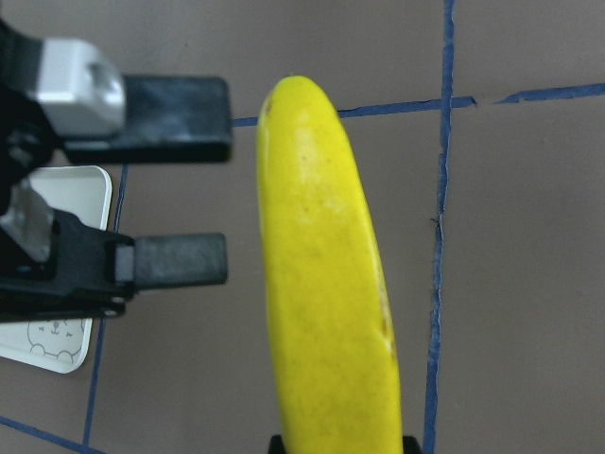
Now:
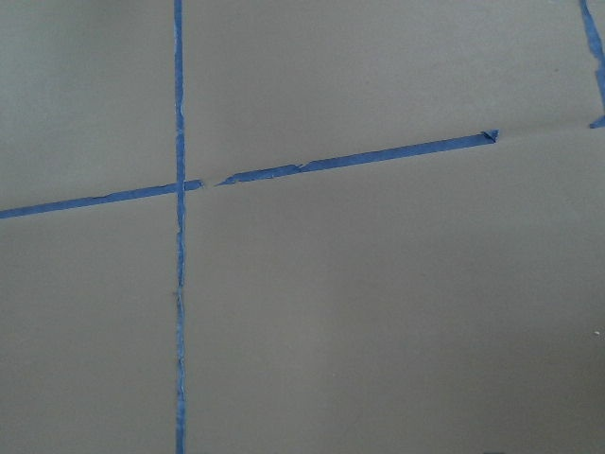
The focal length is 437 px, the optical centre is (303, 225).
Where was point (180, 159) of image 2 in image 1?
[447, 72]
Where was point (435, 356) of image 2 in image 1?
out of view
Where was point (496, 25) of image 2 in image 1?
out of view
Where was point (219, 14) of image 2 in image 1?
out of view
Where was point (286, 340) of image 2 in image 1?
[580, 284]
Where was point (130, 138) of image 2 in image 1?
[385, 48]
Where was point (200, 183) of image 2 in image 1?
[474, 101]
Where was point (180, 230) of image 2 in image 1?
[443, 150]
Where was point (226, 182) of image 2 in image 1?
[507, 100]
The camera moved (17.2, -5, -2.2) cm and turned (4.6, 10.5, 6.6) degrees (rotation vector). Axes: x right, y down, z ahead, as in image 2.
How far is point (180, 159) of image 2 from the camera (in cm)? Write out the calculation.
In image 1: (447, 72)
Lens distortion: small
Without the rotation = (447, 72) rotated by (-4.6, -10.5, -6.6) degrees = (345, 105)
Parallax in x = 345 - 180 = 165 px
Pixels from centre = 345 - 303 = 42 px
Depth = (focal length * move right - pixels from centre * move ahead) / parallax = (437 * 17.2 - 42 * (-2.2)) / 165 = (7516.4 - (-92.4)) / 165 = 7608.8 / 165 = 46.1 cm
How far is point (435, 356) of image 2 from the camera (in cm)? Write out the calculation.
In image 1: out of view, so can't triangulate
Depth ~ 35.9 cm
